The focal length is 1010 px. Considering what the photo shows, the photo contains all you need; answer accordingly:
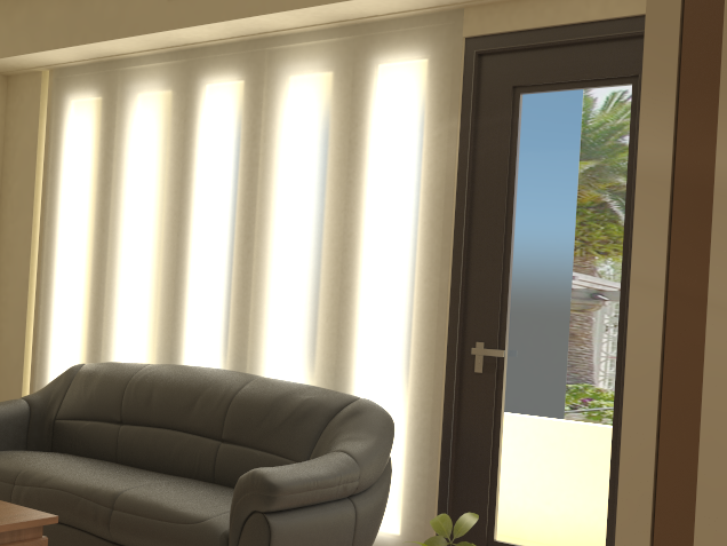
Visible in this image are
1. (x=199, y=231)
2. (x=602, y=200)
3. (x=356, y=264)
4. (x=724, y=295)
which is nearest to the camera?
(x=724, y=295)

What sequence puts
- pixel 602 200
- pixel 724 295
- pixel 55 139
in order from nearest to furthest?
1. pixel 724 295
2. pixel 602 200
3. pixel 55 139

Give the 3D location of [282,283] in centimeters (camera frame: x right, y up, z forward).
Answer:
(-40, -5, 496)

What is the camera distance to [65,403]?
5.22 meters

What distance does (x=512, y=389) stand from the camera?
4.30 metres

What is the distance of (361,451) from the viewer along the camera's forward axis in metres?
4.11

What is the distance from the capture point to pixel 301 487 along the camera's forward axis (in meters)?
3.70

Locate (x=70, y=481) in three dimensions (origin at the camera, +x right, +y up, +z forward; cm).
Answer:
(-125, -89, 428)

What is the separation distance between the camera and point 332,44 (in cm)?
488

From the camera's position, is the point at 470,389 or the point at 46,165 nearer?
the point at 470,389

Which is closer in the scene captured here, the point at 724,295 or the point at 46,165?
the point at 724,295

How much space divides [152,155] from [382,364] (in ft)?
6.21

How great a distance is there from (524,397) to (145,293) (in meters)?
2.28

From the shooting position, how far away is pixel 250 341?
505 centimetres

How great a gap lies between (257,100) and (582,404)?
7.34ft

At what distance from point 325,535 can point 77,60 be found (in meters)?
3.38

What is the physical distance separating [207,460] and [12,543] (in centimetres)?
132

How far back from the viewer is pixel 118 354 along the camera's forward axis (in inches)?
221

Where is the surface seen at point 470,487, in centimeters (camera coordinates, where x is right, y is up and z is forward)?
(46, -92, 434)

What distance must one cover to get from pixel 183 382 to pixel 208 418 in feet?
0.92

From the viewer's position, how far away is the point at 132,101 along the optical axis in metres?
5.67

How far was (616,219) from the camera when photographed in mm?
4087

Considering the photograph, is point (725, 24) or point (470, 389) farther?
point (470, 389)
